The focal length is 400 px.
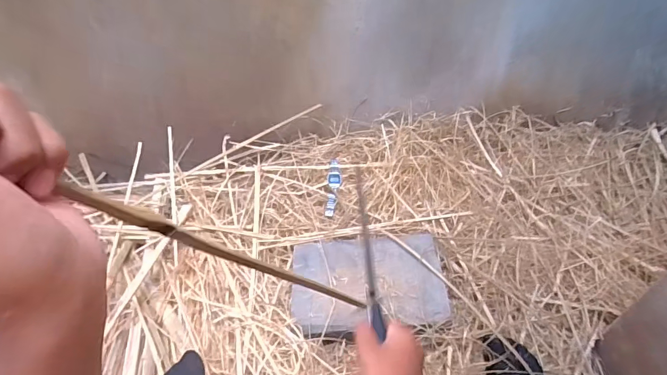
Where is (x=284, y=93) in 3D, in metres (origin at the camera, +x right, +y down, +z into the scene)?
(-0.119, -0.227, 0.978)

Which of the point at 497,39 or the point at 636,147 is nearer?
the point at 497,39

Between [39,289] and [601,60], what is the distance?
3.876 ft

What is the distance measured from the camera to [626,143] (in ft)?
3.40

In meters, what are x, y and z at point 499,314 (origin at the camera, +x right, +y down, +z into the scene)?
(0.319, 0.243, 0.775)

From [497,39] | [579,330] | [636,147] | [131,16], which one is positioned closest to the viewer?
[579,330]

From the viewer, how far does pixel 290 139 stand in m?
1.04

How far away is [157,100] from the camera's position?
3.061ft

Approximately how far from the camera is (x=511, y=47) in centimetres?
93.8

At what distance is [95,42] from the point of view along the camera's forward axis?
2.844ft

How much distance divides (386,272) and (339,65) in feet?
1.58

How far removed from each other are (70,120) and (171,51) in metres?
0.33

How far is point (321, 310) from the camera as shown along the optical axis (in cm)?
72.2

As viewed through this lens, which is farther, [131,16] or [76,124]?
[76,124]

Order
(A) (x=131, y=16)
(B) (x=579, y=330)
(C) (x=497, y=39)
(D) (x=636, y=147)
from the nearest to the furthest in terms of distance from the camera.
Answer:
1. (B) (x=579, y=330)
2. (A) (x=131, y=16)
3. (C) (x=497, y=39)
4. (D) (x=636, y=147)

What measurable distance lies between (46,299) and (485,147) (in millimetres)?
980

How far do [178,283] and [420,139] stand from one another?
0.62m

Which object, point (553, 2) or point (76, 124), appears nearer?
point (553, 2)

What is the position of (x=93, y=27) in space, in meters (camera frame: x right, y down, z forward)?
(-0.502, -0.333, 0.843)

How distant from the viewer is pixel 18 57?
85.5 cm

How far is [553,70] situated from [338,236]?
67.8 cm

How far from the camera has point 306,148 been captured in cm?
100.8

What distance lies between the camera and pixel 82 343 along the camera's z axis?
16.8 cm
